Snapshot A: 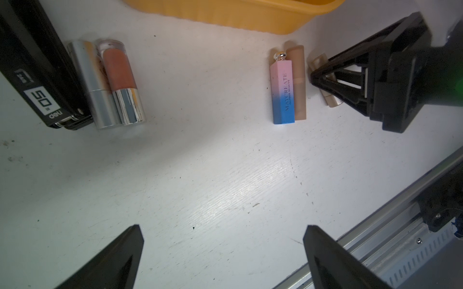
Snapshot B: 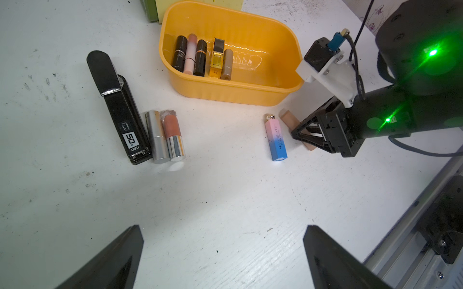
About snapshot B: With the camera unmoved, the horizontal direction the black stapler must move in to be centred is right.
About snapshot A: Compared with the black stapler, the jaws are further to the right in the image.
